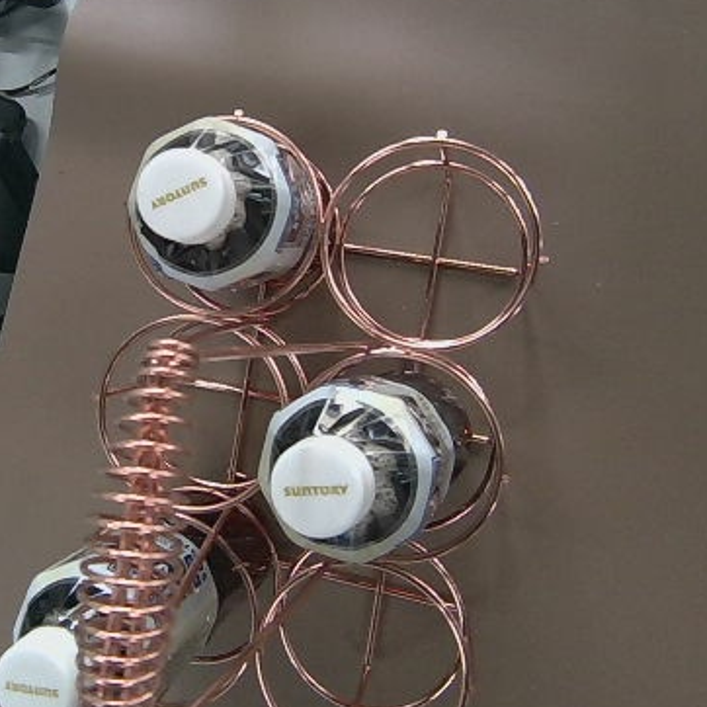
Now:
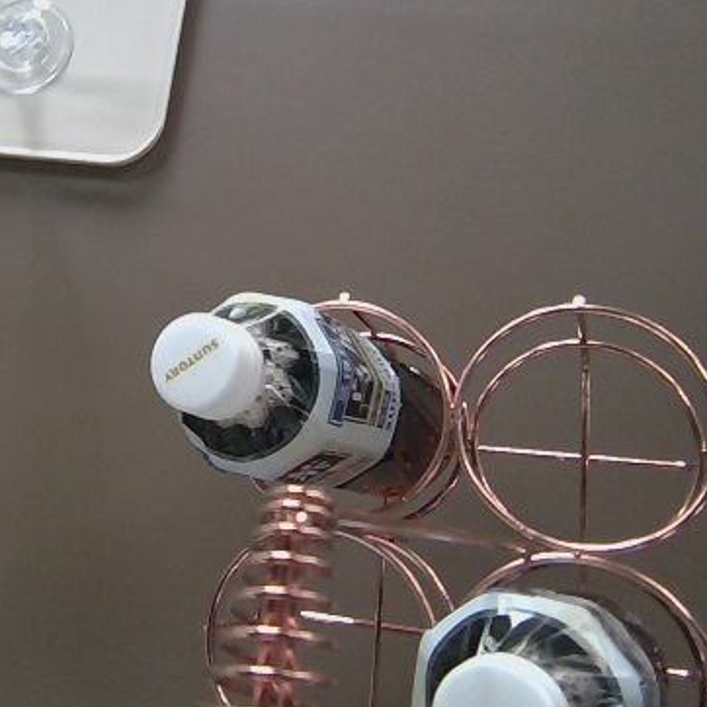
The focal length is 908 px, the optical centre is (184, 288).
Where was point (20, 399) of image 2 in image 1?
[621, 41]
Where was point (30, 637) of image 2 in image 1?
[639, 326]
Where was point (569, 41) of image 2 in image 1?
out of view
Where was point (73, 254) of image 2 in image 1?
out of view
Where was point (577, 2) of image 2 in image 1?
out of view
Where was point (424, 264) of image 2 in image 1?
out of view
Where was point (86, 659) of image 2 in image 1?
out of view
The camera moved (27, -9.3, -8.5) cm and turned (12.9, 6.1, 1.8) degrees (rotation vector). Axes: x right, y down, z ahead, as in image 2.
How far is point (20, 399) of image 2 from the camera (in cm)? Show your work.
In image 1: (621, 41)
Lens distortion: small
Corrected for the turn = (621, 41) rotated by (-12.9, -6.1, -1.8) degrees = (490, 246)
Disparity in x = 490 - 20 = 470 px
Pixels from centre = 490 - 184 = 306 px
Depth = (focal length · move right - pixels from centre · move ahead) / disparity = (908 · 27 - 306 · (-8.5)) / 470 = (24516 - (-2601)) / 470 = 27117 / 470 = 57.7 cm
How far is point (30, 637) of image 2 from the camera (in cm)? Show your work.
In image 1: (639, 326)
Lens distortion: small
Corrected for the turn = (639, 326) rotated by (-12.9, -6.1, -1.8) degrees = (540, 517)
Disparity in x = 540 - 30 = 510 px
Pixels from centre = 540 - 184 = 356 px
Depth = (focal length · move right - pixels from centre · move ahead) / disparity = (908 · 27 - 356 · (-8.5)) / 510 = (24516 - (-3026)) / 510 = 27542 / 510 = 54.0 cm
